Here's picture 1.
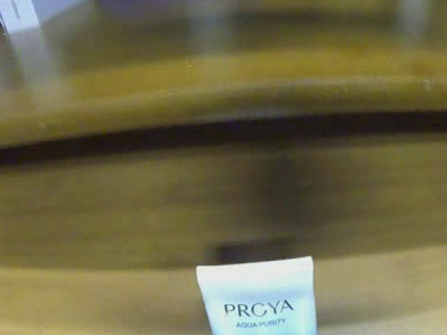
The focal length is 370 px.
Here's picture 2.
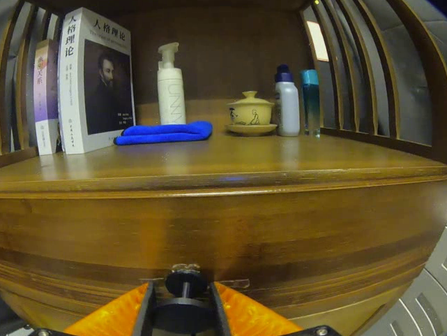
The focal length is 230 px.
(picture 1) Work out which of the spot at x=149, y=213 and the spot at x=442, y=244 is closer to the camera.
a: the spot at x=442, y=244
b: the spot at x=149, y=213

a

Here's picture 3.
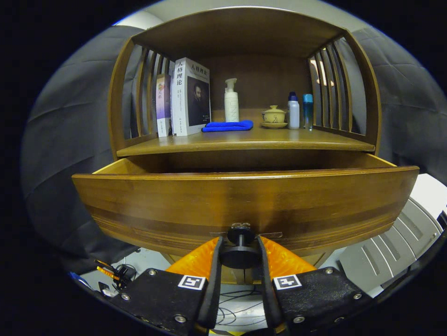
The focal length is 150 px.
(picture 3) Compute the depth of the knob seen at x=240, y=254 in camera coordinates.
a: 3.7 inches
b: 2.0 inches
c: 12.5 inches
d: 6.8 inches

a

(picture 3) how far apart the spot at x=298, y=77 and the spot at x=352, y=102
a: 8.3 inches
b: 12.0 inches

b

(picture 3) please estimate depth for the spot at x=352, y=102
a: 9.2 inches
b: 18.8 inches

a

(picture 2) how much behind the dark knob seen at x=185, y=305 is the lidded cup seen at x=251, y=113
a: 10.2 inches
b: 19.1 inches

a

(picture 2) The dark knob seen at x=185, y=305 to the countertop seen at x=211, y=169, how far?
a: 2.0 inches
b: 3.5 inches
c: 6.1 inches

b

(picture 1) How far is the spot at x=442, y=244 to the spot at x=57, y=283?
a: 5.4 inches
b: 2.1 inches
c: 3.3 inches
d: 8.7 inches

d

